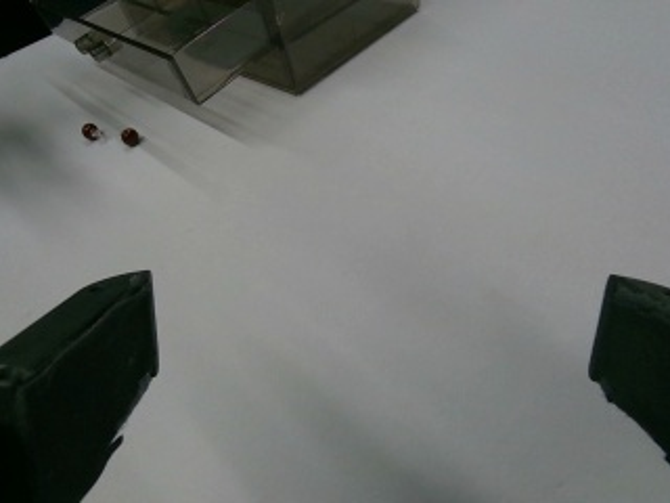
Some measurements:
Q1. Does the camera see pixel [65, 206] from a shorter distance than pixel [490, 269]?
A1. no

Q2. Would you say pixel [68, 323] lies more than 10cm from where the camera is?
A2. no

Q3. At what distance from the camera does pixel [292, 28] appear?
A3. 27.1cm

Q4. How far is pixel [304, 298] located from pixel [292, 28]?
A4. 17.2cm

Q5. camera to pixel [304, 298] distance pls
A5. 19.5cm

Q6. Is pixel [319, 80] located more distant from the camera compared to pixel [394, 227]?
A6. yes

